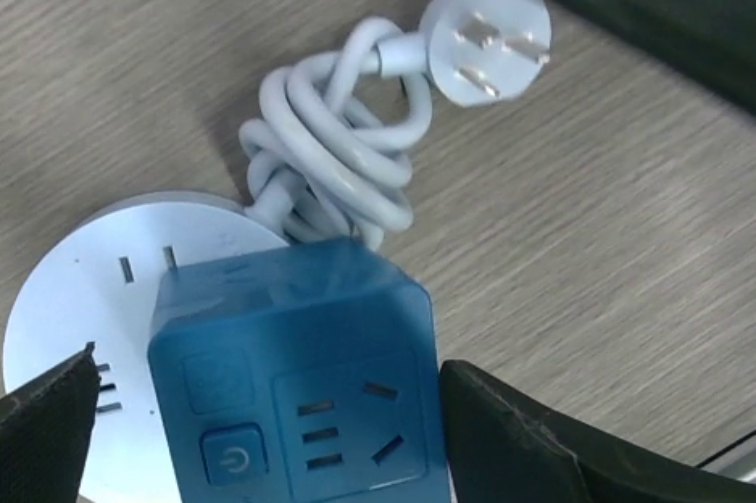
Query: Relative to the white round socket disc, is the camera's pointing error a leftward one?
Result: No
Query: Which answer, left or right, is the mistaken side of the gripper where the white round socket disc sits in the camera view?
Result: Right
